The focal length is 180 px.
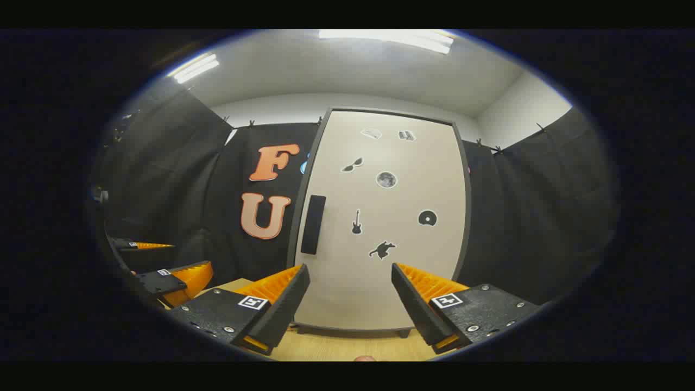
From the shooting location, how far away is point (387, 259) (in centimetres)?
32.8

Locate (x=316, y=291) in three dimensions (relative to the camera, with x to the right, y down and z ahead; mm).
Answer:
(-69, 224, 322)

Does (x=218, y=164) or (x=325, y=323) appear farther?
(x=218, y=164)

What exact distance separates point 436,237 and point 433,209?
0.222 feet

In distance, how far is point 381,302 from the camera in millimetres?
309

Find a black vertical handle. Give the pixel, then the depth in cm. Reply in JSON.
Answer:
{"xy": [313, 225], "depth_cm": 34.0}

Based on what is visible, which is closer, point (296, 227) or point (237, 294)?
point (237, 294)

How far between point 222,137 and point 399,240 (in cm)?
114.4

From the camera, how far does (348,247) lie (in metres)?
0.340

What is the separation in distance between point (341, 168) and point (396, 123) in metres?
0.225

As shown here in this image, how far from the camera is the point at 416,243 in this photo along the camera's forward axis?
33.1cm

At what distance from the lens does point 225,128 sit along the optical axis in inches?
31.79

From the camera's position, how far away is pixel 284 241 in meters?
0.706

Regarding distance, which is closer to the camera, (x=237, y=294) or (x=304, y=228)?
(x=237, y=294)

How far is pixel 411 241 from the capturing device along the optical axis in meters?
0.333

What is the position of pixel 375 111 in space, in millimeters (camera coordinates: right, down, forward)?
(82, -310, 463)

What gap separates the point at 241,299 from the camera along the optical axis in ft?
0.213

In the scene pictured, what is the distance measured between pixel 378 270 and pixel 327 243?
0.122 m
